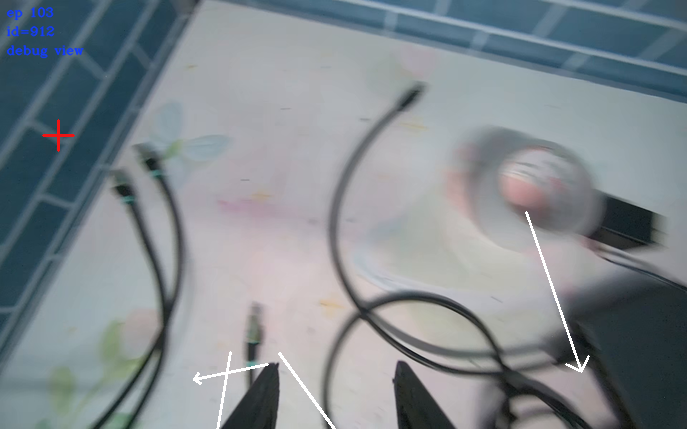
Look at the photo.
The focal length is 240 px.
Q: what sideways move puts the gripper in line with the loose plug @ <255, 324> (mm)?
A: 78 mm left
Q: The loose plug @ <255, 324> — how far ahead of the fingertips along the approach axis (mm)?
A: 116 mm
